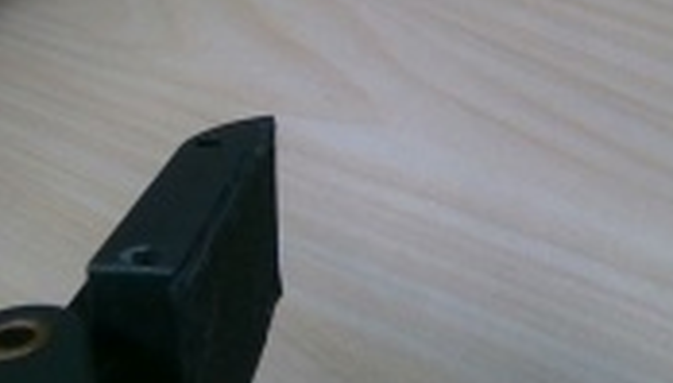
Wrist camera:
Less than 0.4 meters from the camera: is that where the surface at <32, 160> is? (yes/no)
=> yes
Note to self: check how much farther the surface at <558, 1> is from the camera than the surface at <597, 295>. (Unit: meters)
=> 0.041
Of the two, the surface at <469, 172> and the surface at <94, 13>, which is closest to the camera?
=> surface at <469, 172>
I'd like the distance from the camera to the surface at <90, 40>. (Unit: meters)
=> 0.218
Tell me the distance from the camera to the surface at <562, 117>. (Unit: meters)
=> 0.196
